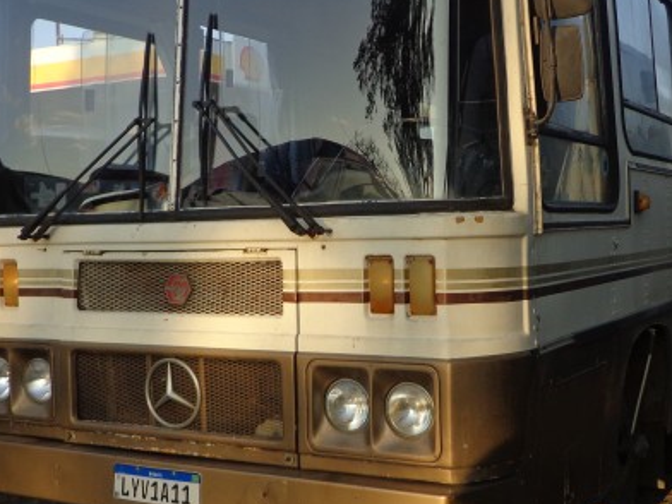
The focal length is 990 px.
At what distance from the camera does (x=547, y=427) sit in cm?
365

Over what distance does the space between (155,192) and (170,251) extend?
11.3 inches

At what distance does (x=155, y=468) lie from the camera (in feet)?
12.7

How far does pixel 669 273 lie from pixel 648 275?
16.8 inches

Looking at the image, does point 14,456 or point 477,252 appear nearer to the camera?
point 477,252

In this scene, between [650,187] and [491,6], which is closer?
[491,6]

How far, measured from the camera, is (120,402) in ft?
13.4

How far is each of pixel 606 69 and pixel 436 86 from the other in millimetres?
1160

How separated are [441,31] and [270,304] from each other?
1.18 m

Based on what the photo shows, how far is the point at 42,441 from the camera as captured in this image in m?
4.26

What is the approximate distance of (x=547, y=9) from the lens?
3.46m

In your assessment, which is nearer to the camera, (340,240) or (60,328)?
(340,240)

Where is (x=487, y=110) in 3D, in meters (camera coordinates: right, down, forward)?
(0.54, -0.50, 3.49)

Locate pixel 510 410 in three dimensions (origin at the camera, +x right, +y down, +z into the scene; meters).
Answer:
(0.60, 0.55, 3.40)

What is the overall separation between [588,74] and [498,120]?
0.90 metres

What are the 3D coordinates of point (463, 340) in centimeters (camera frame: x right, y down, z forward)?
(43, 30, 334)

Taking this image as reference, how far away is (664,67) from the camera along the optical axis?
210 inches

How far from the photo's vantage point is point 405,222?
3.39m

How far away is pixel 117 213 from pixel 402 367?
1441 millimetres

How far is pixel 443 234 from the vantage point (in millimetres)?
3327

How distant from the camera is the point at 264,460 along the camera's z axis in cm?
370
